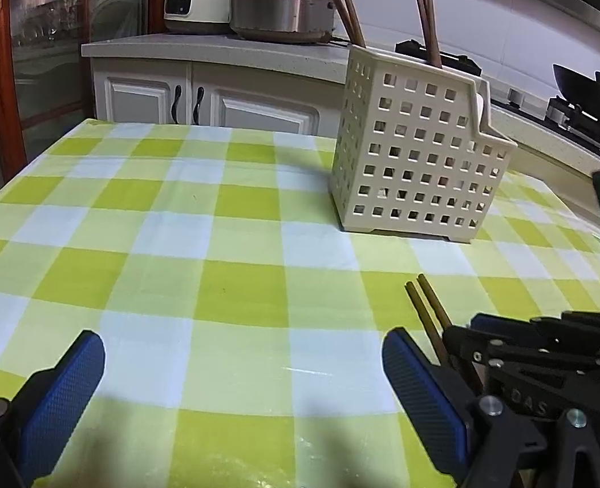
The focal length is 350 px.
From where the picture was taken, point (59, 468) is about 10.8 cm away.
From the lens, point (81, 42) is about 89.2 cm away.
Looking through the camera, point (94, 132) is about 41.3 cm away.
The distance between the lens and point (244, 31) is 80.3 cm.
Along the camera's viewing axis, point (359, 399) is 17.4 cm out.
